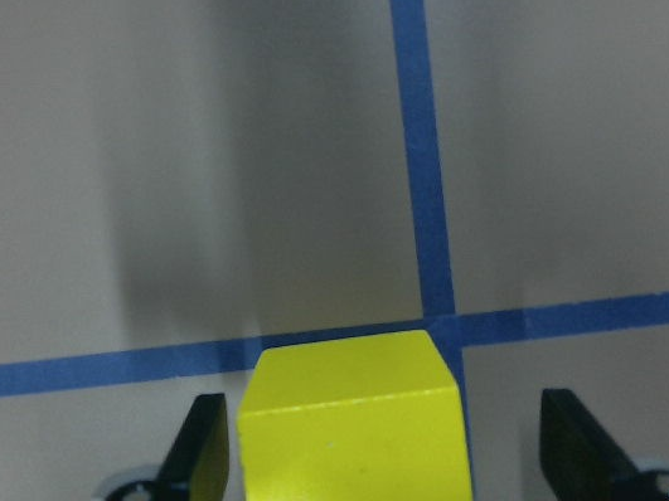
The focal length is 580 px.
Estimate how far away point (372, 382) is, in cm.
13.6
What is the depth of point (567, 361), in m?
0.177
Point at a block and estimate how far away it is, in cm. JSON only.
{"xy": [350, 418], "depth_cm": 12.7}
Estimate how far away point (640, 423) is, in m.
0.177
